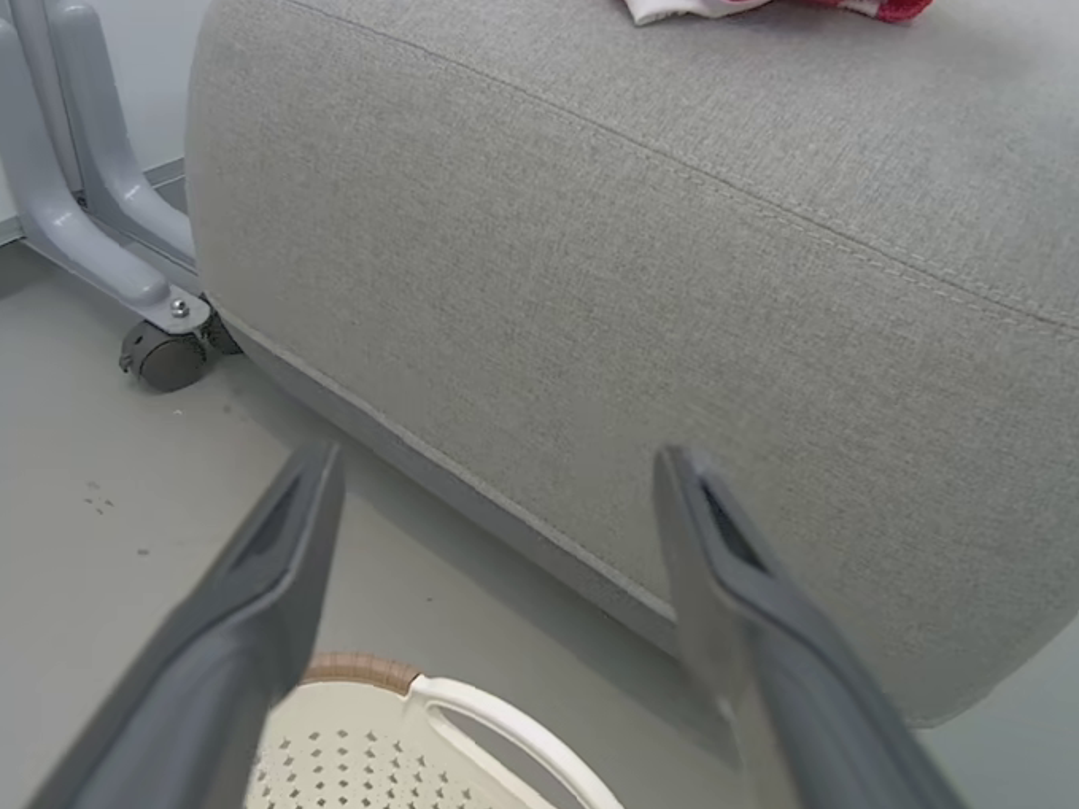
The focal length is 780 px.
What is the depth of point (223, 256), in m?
0.501
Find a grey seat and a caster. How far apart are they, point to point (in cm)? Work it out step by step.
Grey seat: at (803, 239), depth ≈ 30.3 cm
Caster: at (161, 358), depth ≈ 61.4 cm
Offset across the image ≈ 37.6 cm
Depth offset = 61.4 − 30.3 = 31.1 cm
Distance = √(offset across the image² + depth offset²) = √(37.6² + 31.1²) = 48.8 cm
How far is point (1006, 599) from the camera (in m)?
0.313
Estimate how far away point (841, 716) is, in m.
0.068
